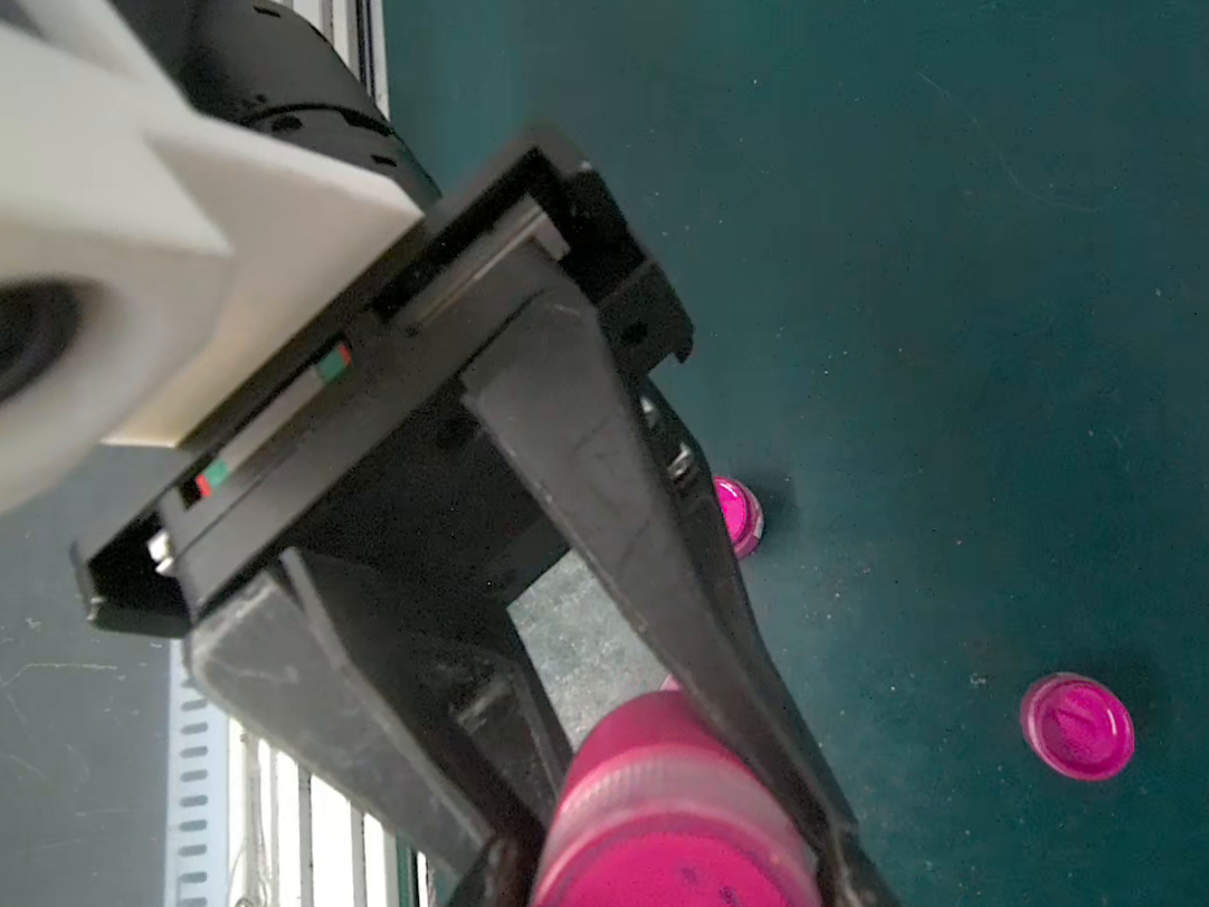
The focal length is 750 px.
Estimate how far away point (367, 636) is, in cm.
11.4
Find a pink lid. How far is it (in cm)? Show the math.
Position in the image: (1079, 728)
Edges: (1044, 760), (1111, 694)
Apparent span = √((1111 - 1044)² + (760 - 694)²) = 94 px
True span ≈ 3.2 cm
Distance from the camera = focal length × true span / apparent span = 750 × 3.2 / 94 = 25.5 cm
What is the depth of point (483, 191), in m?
0.117
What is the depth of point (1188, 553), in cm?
29.3
